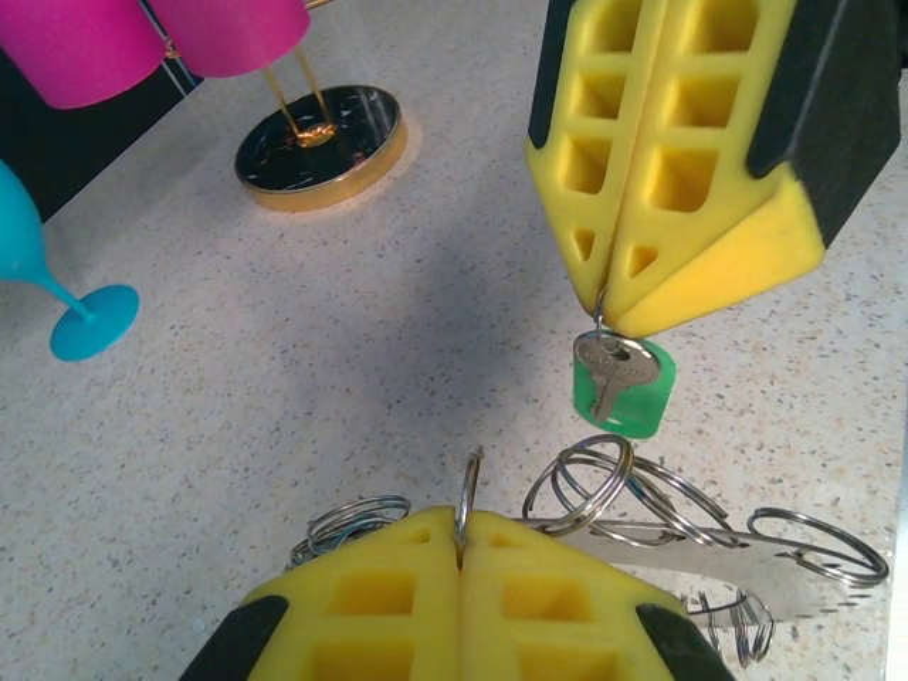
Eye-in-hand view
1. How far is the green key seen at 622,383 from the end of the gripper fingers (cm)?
5.2
